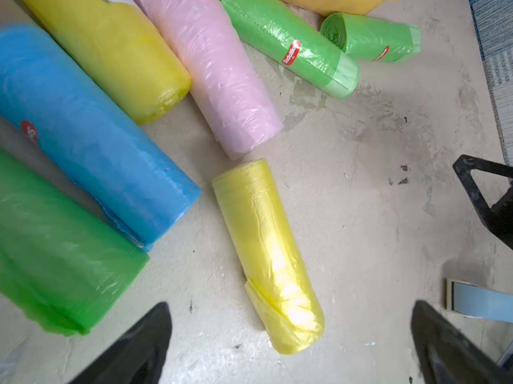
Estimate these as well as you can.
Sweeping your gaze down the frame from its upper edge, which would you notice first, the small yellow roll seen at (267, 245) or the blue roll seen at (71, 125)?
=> the blue roll
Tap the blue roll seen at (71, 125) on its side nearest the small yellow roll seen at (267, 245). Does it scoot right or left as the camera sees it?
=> left
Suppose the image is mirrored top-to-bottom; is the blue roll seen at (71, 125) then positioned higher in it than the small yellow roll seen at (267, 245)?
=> no
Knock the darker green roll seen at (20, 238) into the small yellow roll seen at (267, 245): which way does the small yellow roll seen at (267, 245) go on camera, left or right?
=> right
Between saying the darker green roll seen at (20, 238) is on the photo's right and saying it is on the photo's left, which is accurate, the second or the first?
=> the second
